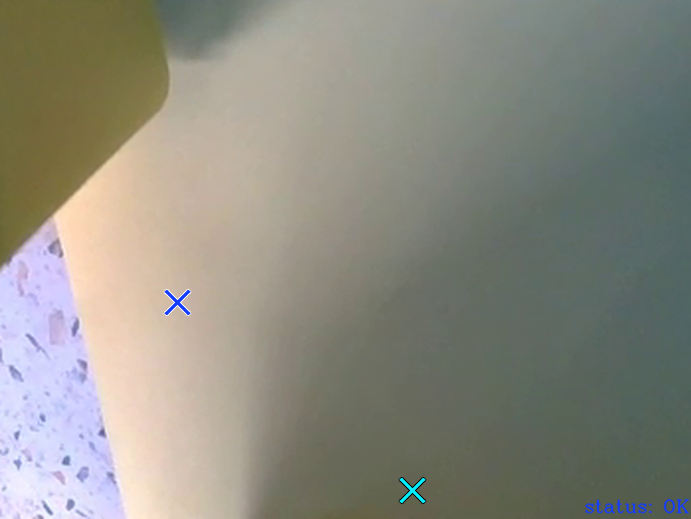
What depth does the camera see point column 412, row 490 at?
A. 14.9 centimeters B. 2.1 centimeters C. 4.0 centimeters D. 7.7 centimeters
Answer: D. 7.7 centimeters
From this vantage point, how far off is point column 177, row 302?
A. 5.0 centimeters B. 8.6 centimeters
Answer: B. 8.6 centimeters
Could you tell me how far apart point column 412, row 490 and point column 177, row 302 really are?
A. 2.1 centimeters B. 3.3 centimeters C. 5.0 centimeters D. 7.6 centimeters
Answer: B. 3.3 centimeters
